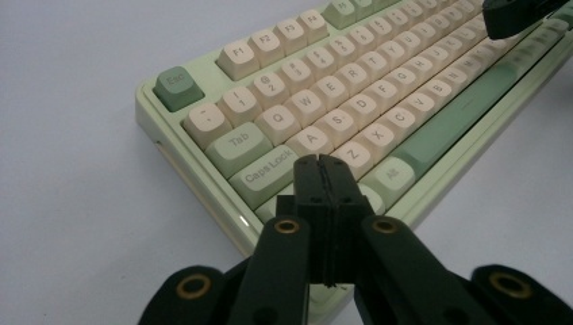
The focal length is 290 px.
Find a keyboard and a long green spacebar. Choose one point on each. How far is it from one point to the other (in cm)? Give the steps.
Keyboard: at (376, 83), depth ≈ 16.8 cm
Long green spacebar: at (430, 141), depth ≈ 14.8 cm
Gap across the image ≈ 4.1 cm
Depth gap = 16.8 - 14.8 = 2.0 cm
Distance = √(gap across the image² + depth gap²) = √(4.1² + 2.0²) = 4.6 cm
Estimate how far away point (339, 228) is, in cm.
7.6
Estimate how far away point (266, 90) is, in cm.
15.1
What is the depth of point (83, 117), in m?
0.175
